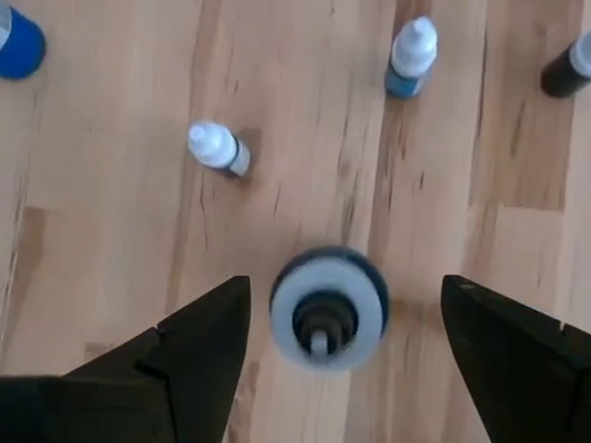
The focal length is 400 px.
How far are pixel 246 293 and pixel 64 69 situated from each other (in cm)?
18.1

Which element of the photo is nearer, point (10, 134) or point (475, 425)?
point (475, 425)

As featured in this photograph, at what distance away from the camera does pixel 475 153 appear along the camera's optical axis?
0.601ft

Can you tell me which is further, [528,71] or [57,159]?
[57,159]

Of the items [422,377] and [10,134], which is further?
[10,134]

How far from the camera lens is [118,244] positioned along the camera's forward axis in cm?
20.0

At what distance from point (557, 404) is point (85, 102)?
227 mm

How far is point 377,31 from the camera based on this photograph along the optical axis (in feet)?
0.632

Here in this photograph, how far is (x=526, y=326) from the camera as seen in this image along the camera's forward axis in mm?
72

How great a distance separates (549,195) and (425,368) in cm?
9.8

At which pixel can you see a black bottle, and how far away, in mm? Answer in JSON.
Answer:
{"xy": [328, 309], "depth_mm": 92}

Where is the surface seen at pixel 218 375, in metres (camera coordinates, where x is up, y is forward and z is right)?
(-0.031, 0.080, -0.015)

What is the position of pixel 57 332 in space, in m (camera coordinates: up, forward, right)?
(-0.055, 0.201, -0.118)

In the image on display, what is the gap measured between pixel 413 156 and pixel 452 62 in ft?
0.163

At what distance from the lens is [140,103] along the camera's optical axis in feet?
0.669

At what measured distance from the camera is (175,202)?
198 millimetres

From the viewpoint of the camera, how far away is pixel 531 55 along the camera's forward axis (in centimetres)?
18.3

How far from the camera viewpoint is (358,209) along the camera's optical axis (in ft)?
0.616
